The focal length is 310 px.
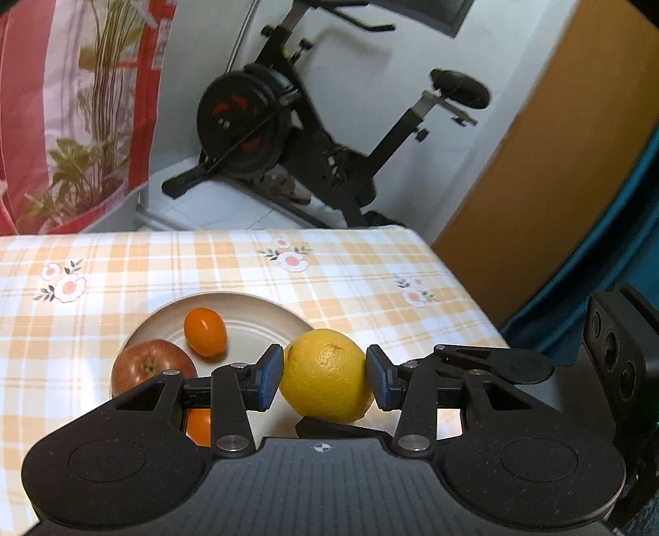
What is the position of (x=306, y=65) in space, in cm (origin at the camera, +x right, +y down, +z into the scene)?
(-7.0, -95.7, 113.6)

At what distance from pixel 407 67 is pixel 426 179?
1.634ft

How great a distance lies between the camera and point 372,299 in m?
0.385

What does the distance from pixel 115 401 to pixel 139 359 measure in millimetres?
121

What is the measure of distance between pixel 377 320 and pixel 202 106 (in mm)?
1246

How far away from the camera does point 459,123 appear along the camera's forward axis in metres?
0.839

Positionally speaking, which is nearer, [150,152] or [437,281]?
[437,281]

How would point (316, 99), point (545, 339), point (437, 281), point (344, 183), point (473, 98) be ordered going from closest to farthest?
1. point (437, 281)
2. point (545, 339)
3. point (473, 98)
4. point (344, 183)
5. point (316, 99)

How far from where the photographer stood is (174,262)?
0.317m

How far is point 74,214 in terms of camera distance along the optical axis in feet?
1.887

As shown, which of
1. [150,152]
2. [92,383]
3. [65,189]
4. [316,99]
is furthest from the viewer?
[316,99]

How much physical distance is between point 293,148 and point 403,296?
0.920 m

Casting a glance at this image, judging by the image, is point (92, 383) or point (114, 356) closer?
point (92, 383)

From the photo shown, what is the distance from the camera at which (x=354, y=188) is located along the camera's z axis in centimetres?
110.0

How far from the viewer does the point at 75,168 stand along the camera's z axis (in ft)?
1.688

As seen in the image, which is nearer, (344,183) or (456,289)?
(456,289)

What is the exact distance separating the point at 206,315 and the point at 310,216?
3.725 feet

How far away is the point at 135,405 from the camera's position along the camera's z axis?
0.074m

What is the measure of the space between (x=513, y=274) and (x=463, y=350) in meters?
0.666

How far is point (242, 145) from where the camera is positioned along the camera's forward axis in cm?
116.2

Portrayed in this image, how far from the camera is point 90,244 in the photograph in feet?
0.946

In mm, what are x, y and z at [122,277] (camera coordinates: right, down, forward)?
(-211, -2, 276)

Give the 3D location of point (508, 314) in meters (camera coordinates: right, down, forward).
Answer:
(0.541, 0.102, 0.775)
